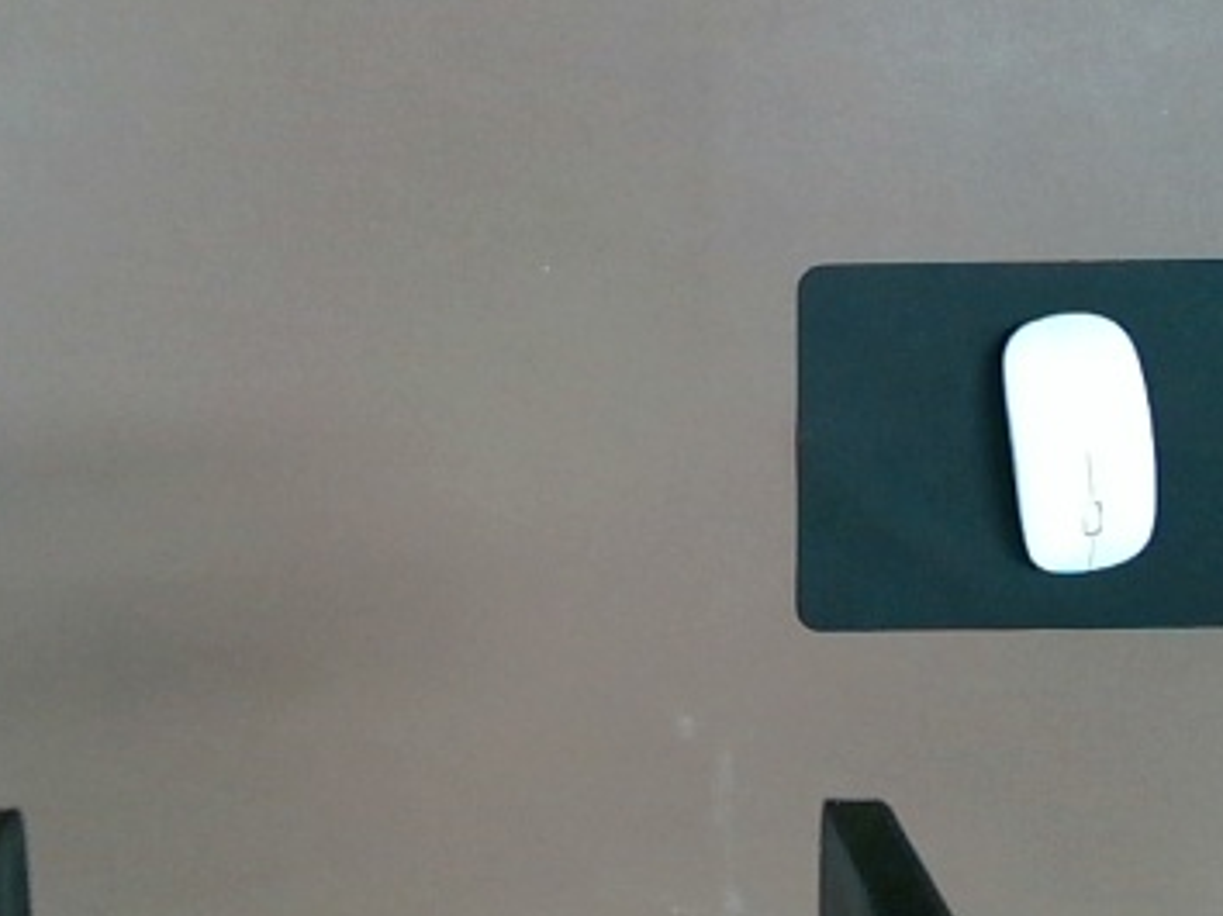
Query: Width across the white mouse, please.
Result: 5.8 cm
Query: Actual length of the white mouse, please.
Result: 10.7 cm
